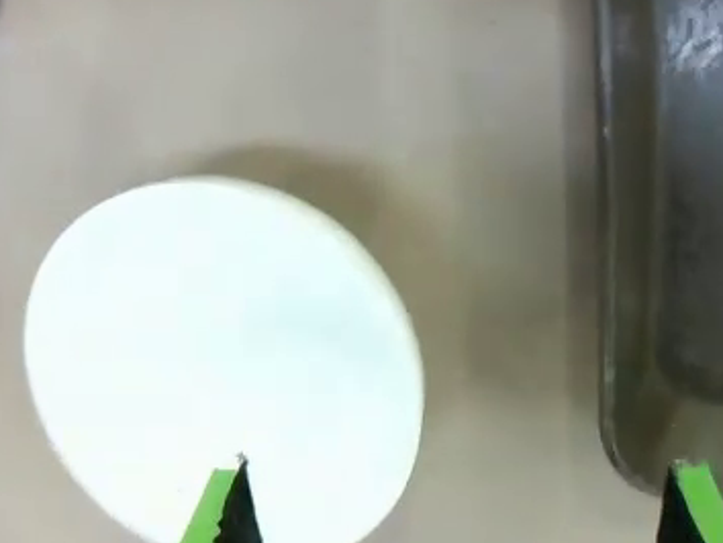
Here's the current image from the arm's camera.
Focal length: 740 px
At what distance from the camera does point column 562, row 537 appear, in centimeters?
24.0 centimeters
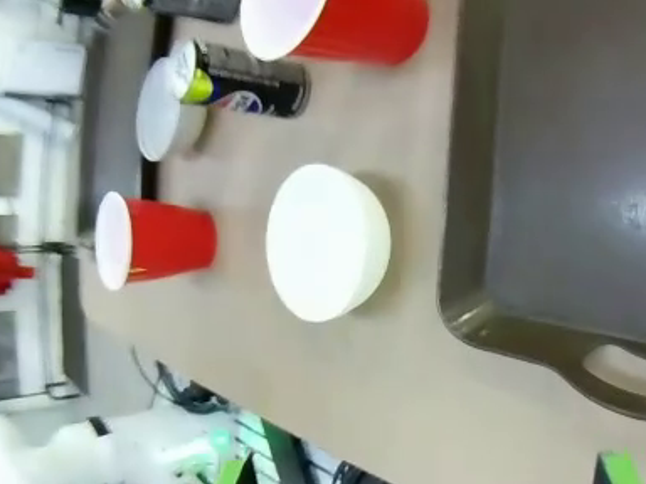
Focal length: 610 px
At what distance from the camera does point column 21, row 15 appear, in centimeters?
397.7 centimeters
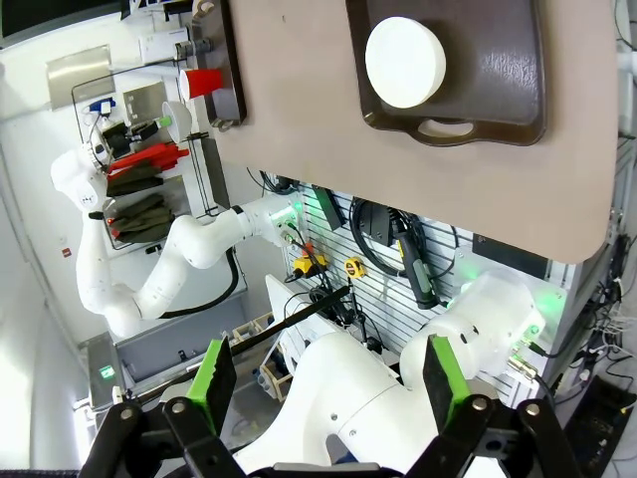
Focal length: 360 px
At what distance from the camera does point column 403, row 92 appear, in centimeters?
39.4 centimeters
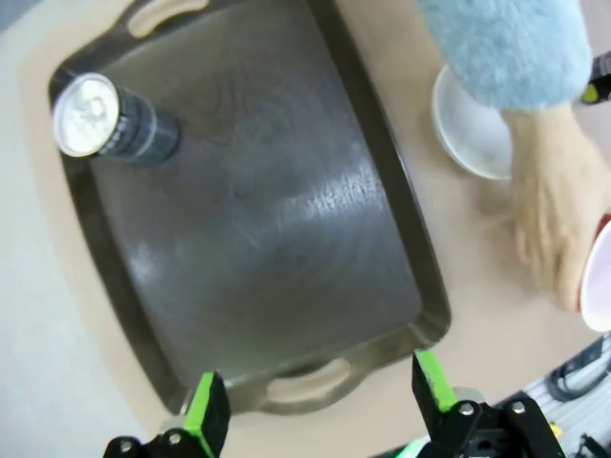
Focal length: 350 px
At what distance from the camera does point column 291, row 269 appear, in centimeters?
30.0 centimeters
